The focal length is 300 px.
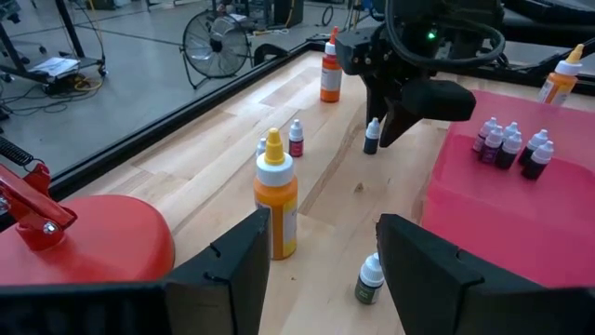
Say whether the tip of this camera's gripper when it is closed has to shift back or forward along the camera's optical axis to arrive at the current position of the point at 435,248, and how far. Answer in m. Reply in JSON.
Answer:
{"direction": "back", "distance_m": 0.036}

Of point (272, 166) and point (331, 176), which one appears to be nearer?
point (272, 166)

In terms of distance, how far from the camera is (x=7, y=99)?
1.844 m

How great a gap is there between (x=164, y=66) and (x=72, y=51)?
0.672 meters

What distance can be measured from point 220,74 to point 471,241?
5.275 ft

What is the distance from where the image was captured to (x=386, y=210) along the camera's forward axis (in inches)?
12.77

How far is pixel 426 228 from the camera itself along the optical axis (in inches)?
11.98

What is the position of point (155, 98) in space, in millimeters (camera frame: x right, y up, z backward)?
(-918, 458, -1904)

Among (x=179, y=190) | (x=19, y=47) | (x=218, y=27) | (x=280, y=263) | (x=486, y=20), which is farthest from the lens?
(x=19, y=47)

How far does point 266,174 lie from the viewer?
0.219 metres

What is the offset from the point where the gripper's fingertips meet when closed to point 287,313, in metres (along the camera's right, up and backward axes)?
(-0.020, -0.092, -0.125)

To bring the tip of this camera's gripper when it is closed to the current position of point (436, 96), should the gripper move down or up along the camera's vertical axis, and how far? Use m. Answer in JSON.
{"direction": "up", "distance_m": 0.086}

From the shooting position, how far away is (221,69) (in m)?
1.649

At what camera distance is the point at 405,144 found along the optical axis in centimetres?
43.0

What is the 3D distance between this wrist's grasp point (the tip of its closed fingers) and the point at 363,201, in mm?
234

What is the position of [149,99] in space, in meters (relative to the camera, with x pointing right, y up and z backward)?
(-0.953, 0.449, -1.889)

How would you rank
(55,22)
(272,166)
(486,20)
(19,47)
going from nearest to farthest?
(272,166) → (486,20) → (19,47) → (55,22)

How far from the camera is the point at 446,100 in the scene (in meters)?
0.271

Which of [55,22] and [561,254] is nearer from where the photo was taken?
[561,254]

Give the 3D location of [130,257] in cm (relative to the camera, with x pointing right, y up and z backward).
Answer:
(-13.4, -6.9, -23.6)

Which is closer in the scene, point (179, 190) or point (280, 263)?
point (280, 263)

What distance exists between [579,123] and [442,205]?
0.810 ft

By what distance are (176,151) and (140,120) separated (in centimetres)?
149.1

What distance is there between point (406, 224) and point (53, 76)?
2422mm

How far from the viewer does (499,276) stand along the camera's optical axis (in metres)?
0.060

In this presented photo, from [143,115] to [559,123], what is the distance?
183.3cm

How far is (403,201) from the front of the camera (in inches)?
13.27
